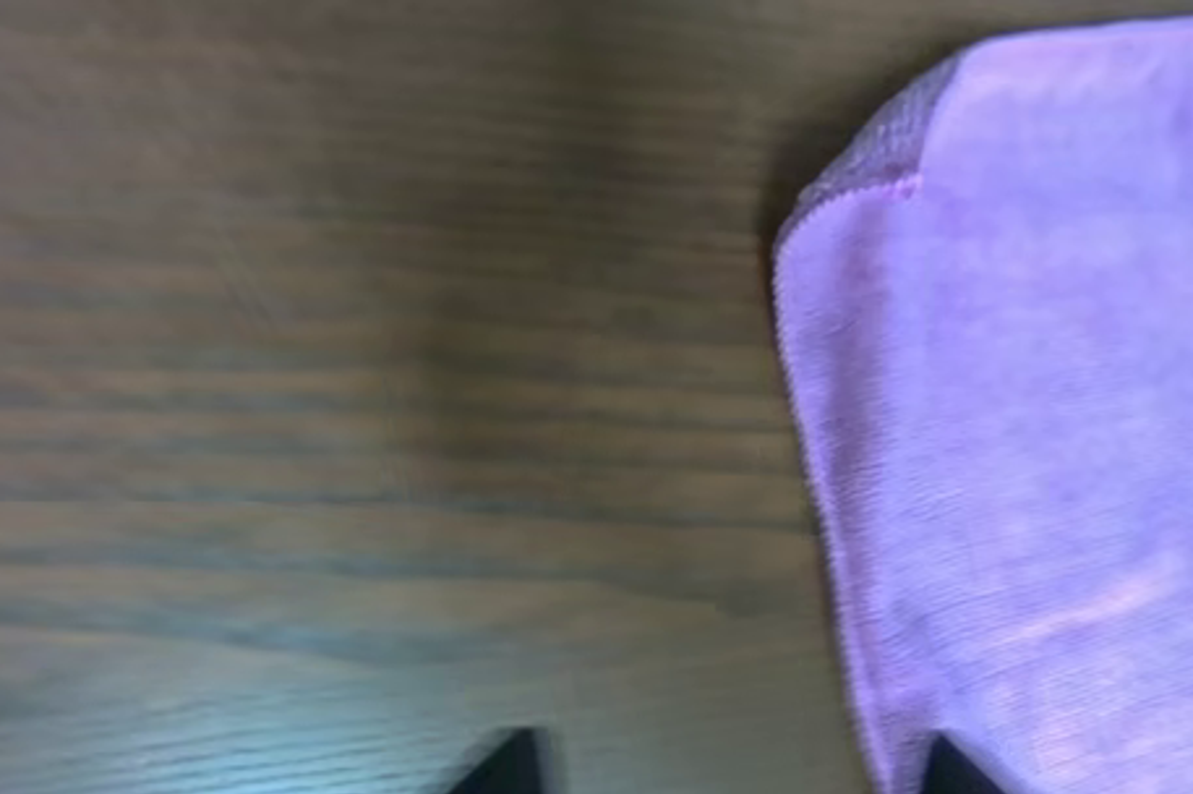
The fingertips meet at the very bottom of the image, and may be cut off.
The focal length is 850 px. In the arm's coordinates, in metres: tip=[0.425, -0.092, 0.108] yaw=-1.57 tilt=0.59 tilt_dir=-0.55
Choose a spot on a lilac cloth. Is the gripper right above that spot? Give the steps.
Lilac cloth: pixel (1160, 285)
Going straight down, the gripper lands at: (557, 629)
Gap right in the picture ~ 0.184 m
Gap up in the picture ~ 0.101 m
Picture right, in the arm's axes = (cos(yaw), sin(yaw)) = (cos(-1.57), sin(-1.57)) = (0.001, -1.000)
Picture up, in the arm's axes = (-sin(yaw), cos(yaw)) = (1.000, 0.001)
Move = gap right * picture right + gap up * picture up = 0.184 * (0.001, -1.000) + 0.101 * (1.000, 0.001) = (0.101, -0.184) m
Target = tip + move = (0.425, -0.092) + (0.101, -0.184) = (0.526, -0.276) m
Distance to move = sqrt(0.101**2 + (-0.184)**2) = 0.210 m
Lined up (within 0.02 m)? 0.210 >= 0.02, so no
